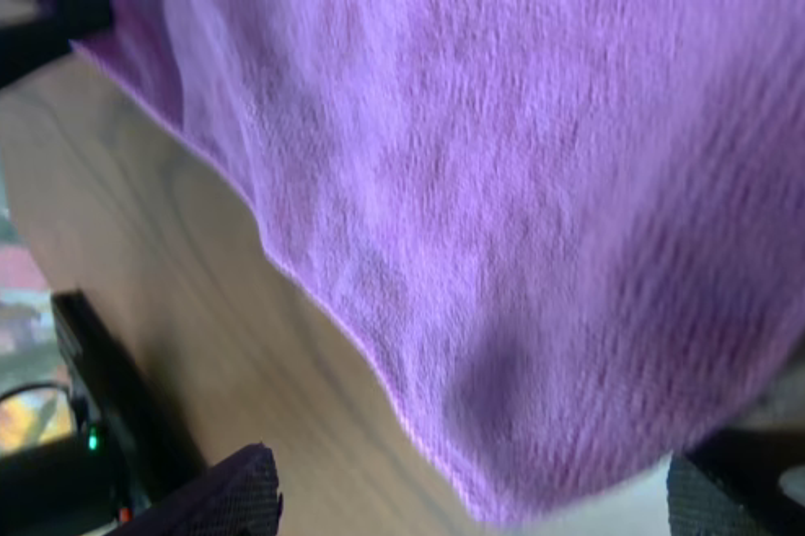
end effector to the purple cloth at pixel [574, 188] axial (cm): 2.2
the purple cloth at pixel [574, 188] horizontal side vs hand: right
